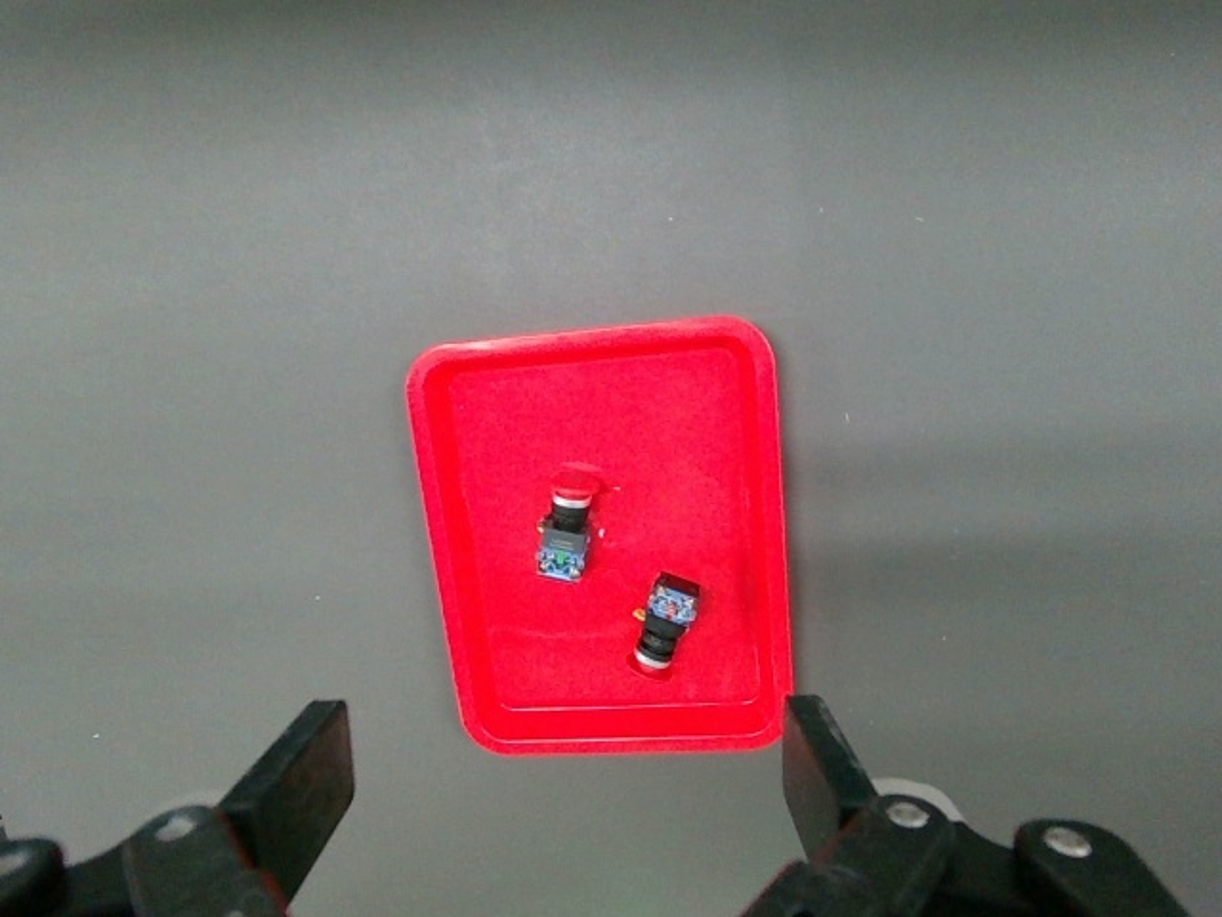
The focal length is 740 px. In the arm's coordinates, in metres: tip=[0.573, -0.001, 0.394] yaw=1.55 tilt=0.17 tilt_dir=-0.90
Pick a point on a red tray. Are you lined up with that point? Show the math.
Red tray: at (663, 409)
Going straight down, the gripper lands at: (673, 445)
Gap right in the image ≈ -0.008 m
Gap up in the image ≈ 0.026 m
Image right, in the arm's axes = (cos(yaw), sin(yaw)) = (cos(1.55), sin(1.55)) = (0.021, 1.000)
Image up, in the arm's axes = (-sin(yaw), cos(yaw)) = (-1.000, 0.021)
Move = gap right × image right + gap up × image up = -0.008 × (0.021, 1.000) + 0.026 × (-1.000, 0.021) = (-0.026, -0.007) m
Target = tip + move = (0.573, -0.001) + (-0.026, -0.007) = (0.547, -0.008) m
Distance to move = √((-0.026)² + (-0.007)²) = 0.027 m
Lined up (within 0.02 m)? 0.027 ≥ 0.02, so no
